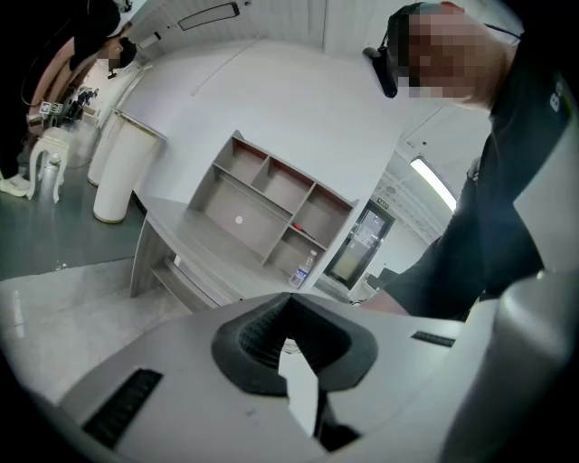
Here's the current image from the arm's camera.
Of the spot at (360,236) and the spot at (253,172), which is a longer way from the camera?
A: the spot at (253,172) B: the spot at (360,236)
B: the spot at (360,236)

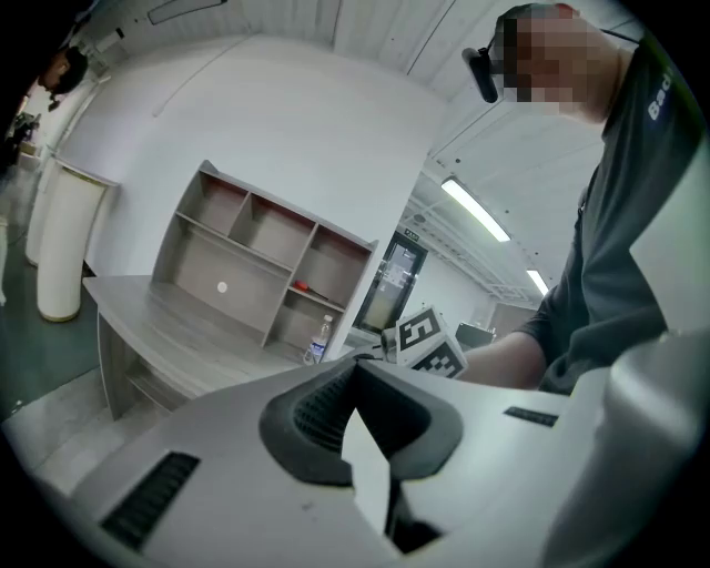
Of the spot at (210,292) and the spot at (408,305), which is a longer way from the camera?
A: the spot at (210,292) B: the spot at (408,305)
B: the spot at (408,305)

